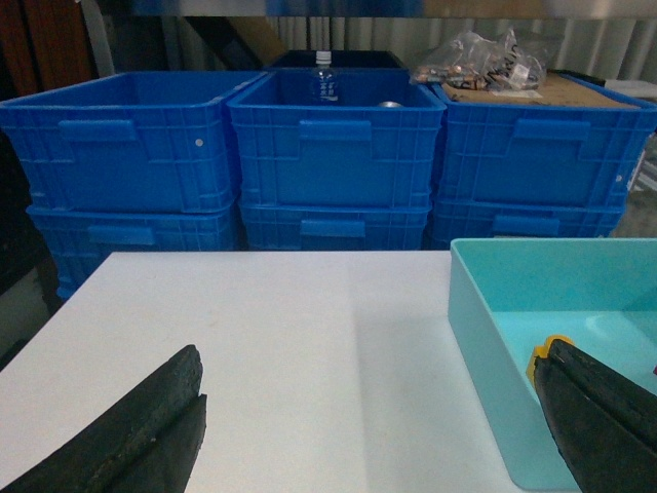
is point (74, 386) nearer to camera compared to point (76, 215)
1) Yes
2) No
1)

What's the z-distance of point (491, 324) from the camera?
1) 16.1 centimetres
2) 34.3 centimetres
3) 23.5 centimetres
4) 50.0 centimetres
2)

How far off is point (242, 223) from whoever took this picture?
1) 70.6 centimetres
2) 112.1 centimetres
1)

